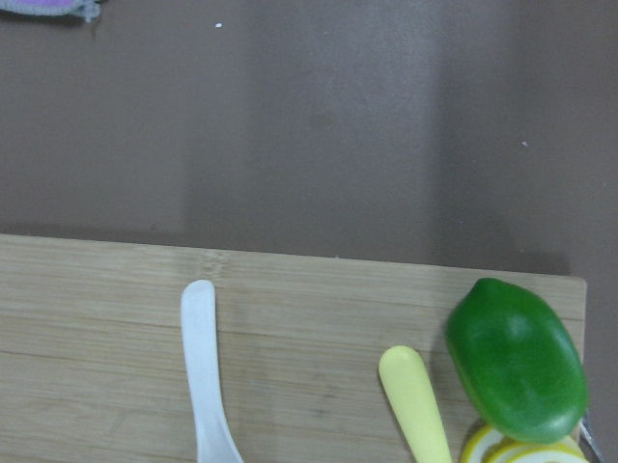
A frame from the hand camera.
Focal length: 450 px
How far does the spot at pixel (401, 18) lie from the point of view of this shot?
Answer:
9.8 inches
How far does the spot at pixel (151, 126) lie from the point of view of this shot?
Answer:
10.3 inches
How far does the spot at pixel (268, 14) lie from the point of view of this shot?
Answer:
10.1 inches
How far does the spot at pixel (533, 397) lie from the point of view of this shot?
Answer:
6.8 inches
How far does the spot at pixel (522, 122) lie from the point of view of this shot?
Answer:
9.5 inches
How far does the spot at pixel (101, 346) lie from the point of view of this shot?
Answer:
9.4 inches
